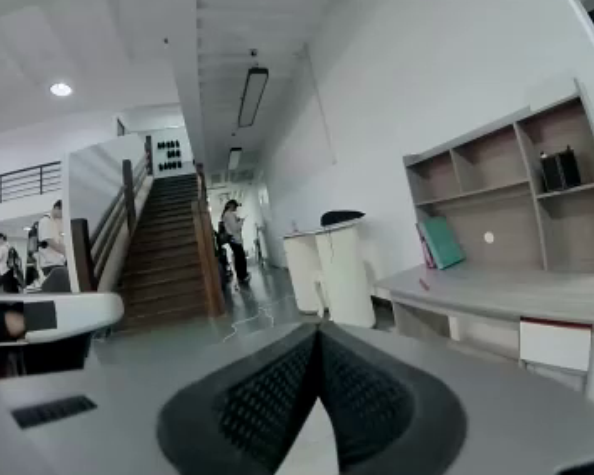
Range to the surface at (145, 306), in cm?
=> About 284 centimeters.
For my depth test, please say which of the staircase near (165, 245) and the desk near (514, 296) is the farther object.
=> The staircase.
Which sits closer to the camera, the surface at (215, 2) or the surface at (522, 214), in this frame?
=> The surface at (522, 214).
Along the viewing direction, how far away is the surface at (531, 353), in cm?
=> About 52 centimeters.
The staircase near (165, 245) is how far from the surface at (522, 214), in cm?
=> About 420 centimeters.
How much distance separates the camera from the surface at (116, 24), in cm?
=> About 219 centimeters.
